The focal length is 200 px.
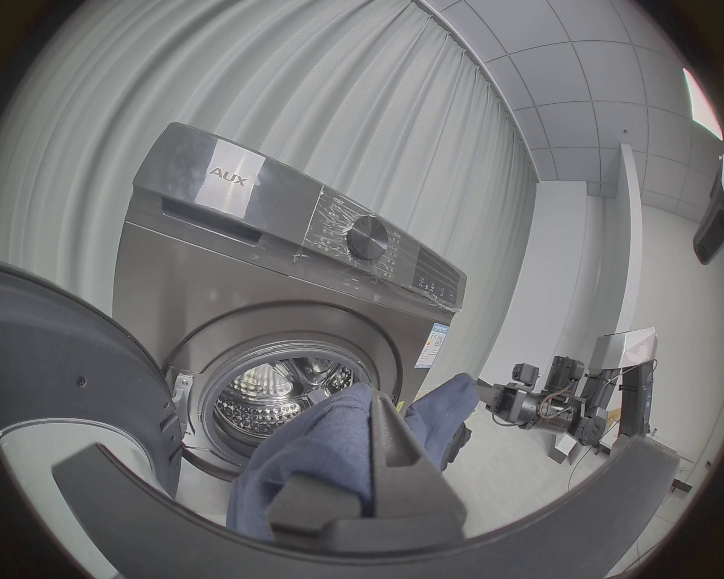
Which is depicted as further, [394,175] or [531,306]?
[531,306]

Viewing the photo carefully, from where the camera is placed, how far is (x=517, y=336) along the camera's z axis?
1.889m

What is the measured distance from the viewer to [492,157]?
127.9cm

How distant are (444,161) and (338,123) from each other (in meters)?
0.695

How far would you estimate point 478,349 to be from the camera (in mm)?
1848

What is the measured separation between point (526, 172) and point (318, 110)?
263.1 cm

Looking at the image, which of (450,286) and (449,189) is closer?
(450,286)

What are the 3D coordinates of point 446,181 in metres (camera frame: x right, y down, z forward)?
(0.526, -0.662, 1.060)

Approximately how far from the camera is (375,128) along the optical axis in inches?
30.64

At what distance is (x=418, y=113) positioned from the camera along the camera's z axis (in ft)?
2.853

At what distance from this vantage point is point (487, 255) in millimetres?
1480

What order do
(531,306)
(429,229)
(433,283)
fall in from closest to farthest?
(433,283) < (429,229) < (531,306)

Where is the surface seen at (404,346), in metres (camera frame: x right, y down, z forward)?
(0.084, 0.116, 0.371)

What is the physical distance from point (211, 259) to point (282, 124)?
71.7 centimetres

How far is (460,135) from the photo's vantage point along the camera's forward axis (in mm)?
1050

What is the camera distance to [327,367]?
670 millimetres

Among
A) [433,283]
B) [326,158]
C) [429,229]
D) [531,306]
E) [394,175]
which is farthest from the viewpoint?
[531,306]

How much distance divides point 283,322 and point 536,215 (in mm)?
3136

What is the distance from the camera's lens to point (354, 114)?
2.304ft

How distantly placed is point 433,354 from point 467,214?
46.70 inches

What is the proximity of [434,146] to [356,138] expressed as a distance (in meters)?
0.554

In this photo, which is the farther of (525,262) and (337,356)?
(525,262)

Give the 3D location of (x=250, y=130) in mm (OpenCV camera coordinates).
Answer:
(-391, -560, 518)
